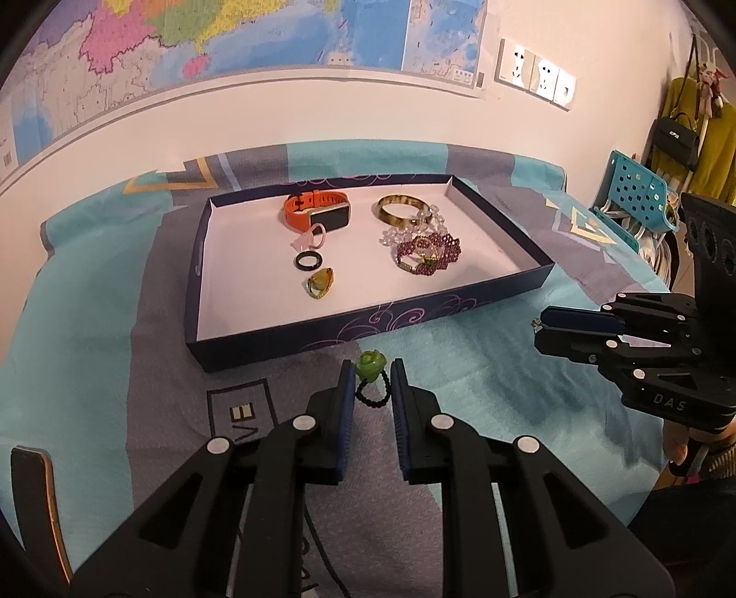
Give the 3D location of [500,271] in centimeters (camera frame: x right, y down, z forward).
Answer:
(12.6, -2.5, 25.3)

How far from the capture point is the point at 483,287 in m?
0.196

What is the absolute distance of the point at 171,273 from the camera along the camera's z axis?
20.4 cm

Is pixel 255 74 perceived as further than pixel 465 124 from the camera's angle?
No

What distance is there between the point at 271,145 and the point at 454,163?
29.1 cm

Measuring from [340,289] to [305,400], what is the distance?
91mm

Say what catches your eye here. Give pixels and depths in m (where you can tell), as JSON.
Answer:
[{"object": "blue perforated basket", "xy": [639, 193]}, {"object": "dark blue jewelry box", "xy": [368, 322], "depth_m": 0.173}, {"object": "orange watch", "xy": [318, 212], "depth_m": 0.241}, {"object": "black ring", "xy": [308, 261]}, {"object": "purple bead bracelet", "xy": [427, 250]}, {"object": "amber ring", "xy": [320, 283]}]

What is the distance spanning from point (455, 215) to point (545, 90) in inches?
15.88

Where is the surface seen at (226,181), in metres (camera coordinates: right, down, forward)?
(-0.192, -0.154, 0.319)

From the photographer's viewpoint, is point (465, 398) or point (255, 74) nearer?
point (465, 398)

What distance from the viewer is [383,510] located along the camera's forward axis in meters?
0.112

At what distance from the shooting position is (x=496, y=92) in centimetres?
36.3

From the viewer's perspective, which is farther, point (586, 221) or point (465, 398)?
point (586, 221)

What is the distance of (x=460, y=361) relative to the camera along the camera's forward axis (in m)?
0.181

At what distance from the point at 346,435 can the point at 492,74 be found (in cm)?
53.5

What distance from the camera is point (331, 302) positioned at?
0.666 feet

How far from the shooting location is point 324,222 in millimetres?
252

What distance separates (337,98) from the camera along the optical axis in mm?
313
